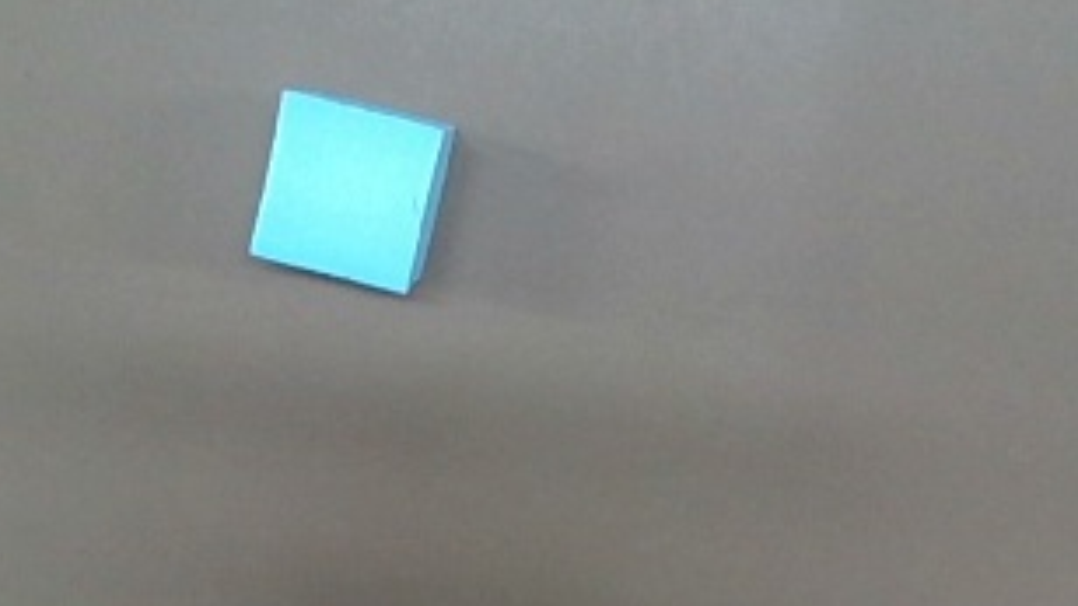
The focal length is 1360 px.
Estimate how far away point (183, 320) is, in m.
0.561
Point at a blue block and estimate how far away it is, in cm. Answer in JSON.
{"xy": [355, 180], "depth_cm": 49.5}
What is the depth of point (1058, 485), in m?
0.586
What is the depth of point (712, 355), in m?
0.569
